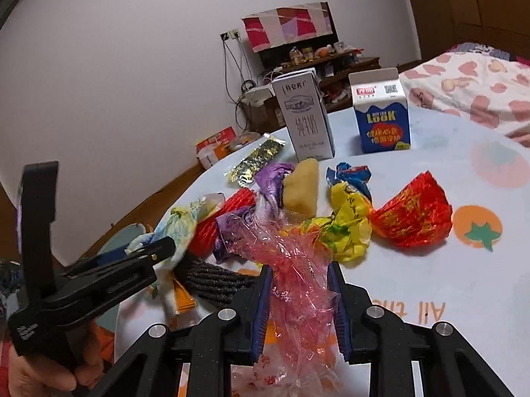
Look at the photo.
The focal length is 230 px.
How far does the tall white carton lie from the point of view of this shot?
Approximately 298mm

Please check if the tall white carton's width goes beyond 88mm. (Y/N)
N

